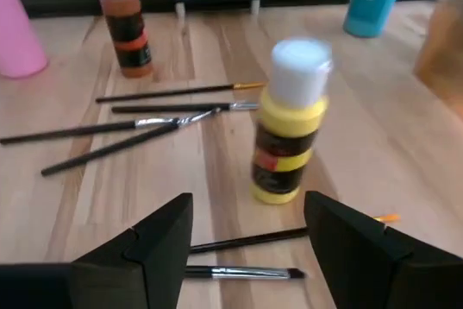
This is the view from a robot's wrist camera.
**Question:** Would pushing the yellow bottle @ <293, 98> away from the brown bottle @ <124, 40> send it rightward in this image?
**Answer:** Yes.

**Question:** Suppose the frame were flipped horizontally; would the yellow bottle @ <293, 98> then be rightward of the brown bottle @ <124, 40>?
**Answer:** No.

**Question:** Suppose the yellow bottle @ <293, 98> and the brown bottle @ <124, 40> were shifted, keeping their distances from the camera, so it looked straight through both. Which would be in front, the brown bottle @ <124, 40> or the yellow bottle @ <293, 98>?
**Answer:** The yellow bottle.

**Question:** Would the brown bottle @ <124, 40> need a longer hook than the yellow bottle @ <293, 98> to pull it in to the camera?
**Answer:** Yes.

**Question:** Pulling a blind down over this picture from the top, which disappears first: the yellow bottle @ <293, 98> or the brown bottle @ <124, 40>?
**Answer:** The brown bottle.

